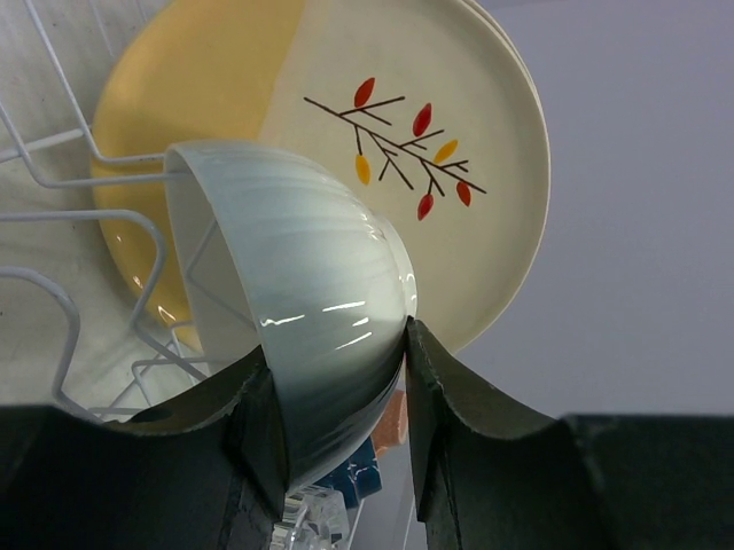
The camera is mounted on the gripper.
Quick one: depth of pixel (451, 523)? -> 6.8 cm
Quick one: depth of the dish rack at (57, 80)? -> 19.0 cm
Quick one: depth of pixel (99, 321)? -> 21.0 cm
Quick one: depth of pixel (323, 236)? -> 11.6 cm
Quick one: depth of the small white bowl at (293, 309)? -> 10.7 cm
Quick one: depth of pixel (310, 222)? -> 11.6 cm
